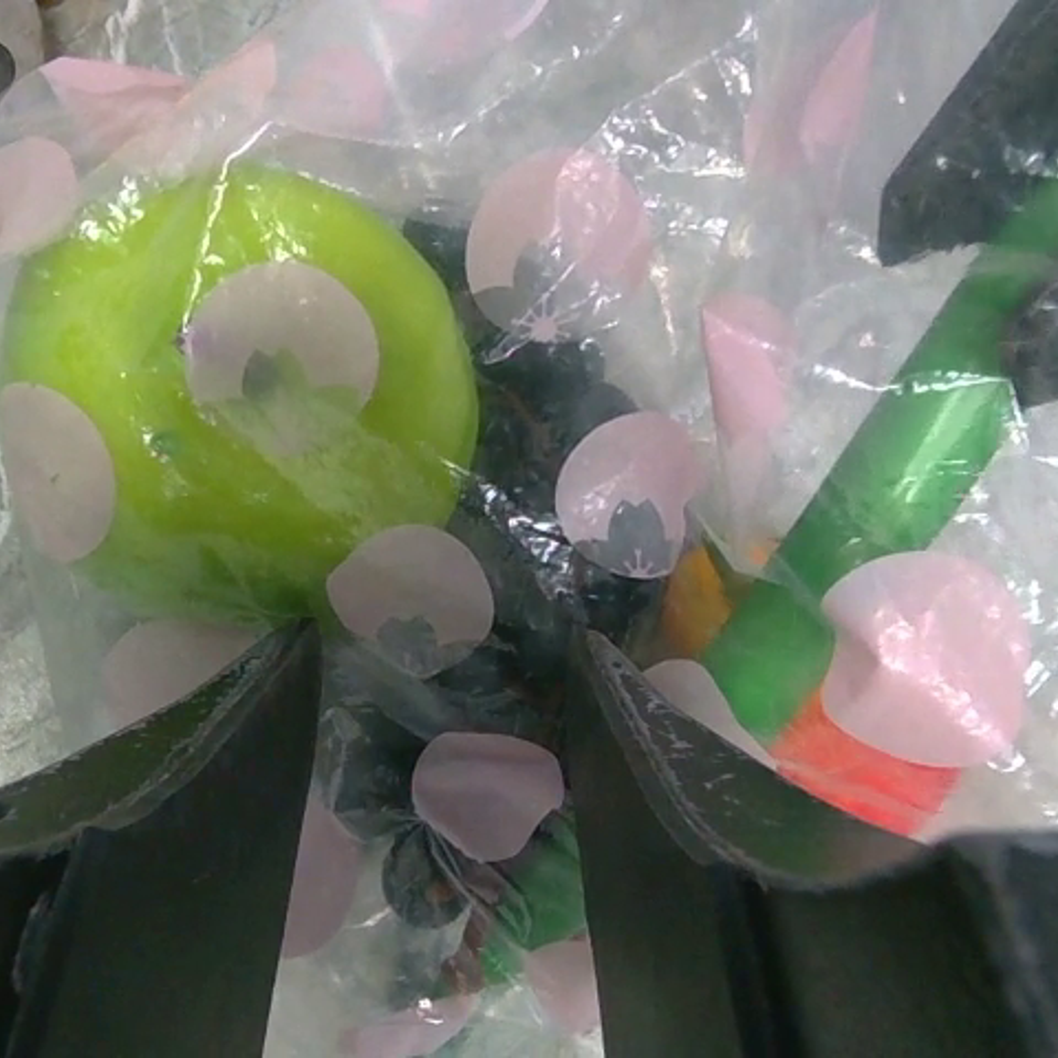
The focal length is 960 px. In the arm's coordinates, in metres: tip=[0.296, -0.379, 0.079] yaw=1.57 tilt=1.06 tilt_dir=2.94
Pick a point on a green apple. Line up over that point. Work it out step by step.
Green apple: at (234, 512)
Where the gripper would land: (443, 646)
Gap right in the picture ≈ -0.034 m
Gap up in the picture ≈ 0.018 m
Picture right, in the arm's axes = (cos(yaw), sin(yaw)) = (cos(1.57), sin(1.57)) = (0.001, 1.000)
Picture up, in the arm's axes = (-sin(yaw), cos(yaw)) = (-1.000, 0.001)
Move = gap right · picture right + gap up · picture up = -0.034 · (0.001, 1.000) + 0.018 · (-1.000, 0.001) = (-0.018, -0.034) m
New position = tip + move = (0.296, -0.379) + (-0.018, -0.034) = (0.278, -0.413) m
Length of the move = √((-0.018)² + (-0.034)²) = 0.038 m
Lined up before moving (within 0.02 m)? 0.038 ≥ 0.02, so no
